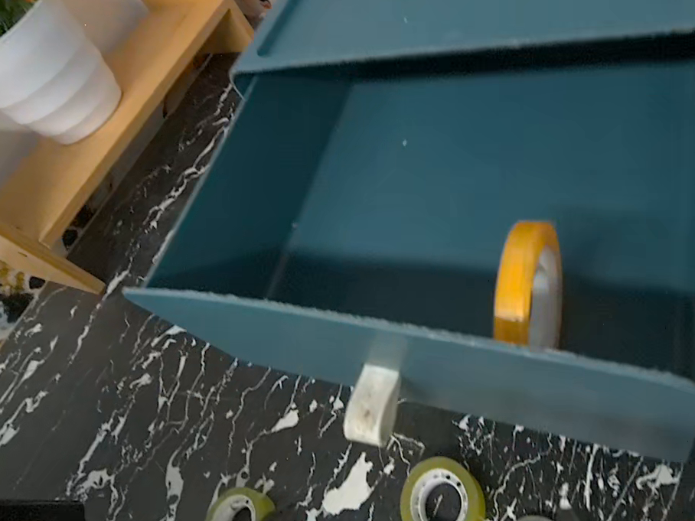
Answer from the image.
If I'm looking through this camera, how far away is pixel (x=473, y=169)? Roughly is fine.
23 cm
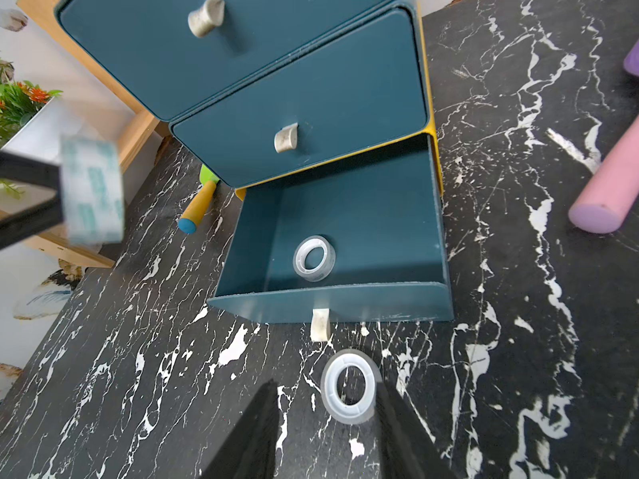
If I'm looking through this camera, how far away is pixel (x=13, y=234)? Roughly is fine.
14 cm
